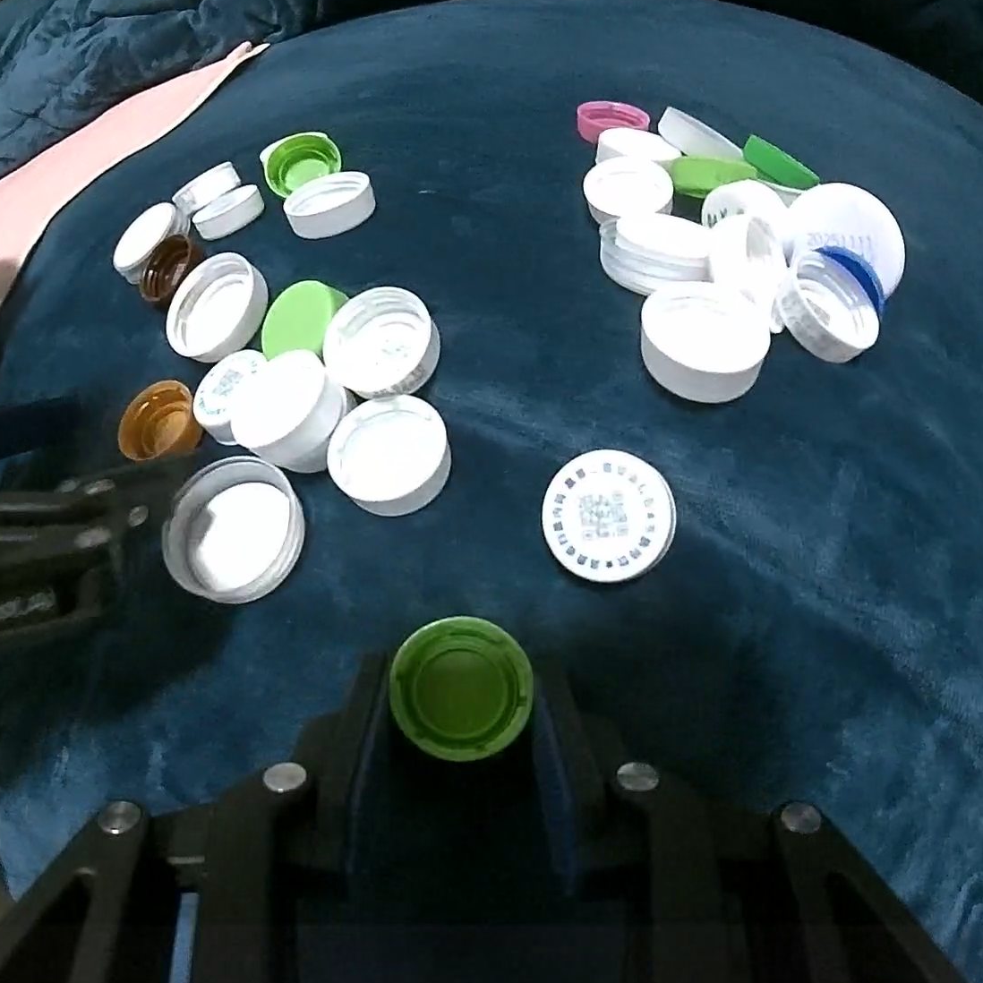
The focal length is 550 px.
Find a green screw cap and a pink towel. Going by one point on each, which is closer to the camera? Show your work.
Green screw cap: at (463, 685), depth: about 11.6 cm
Pink towel: at (145, 123), depth: about 33.9 cm
Comparison: 11.6 < 33.9
Closer to the camera: green screw cap
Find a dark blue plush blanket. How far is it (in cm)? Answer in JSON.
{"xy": [876, 624], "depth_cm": 10.6}
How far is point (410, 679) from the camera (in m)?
0.116
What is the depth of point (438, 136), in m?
0.213
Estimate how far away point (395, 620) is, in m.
0.134
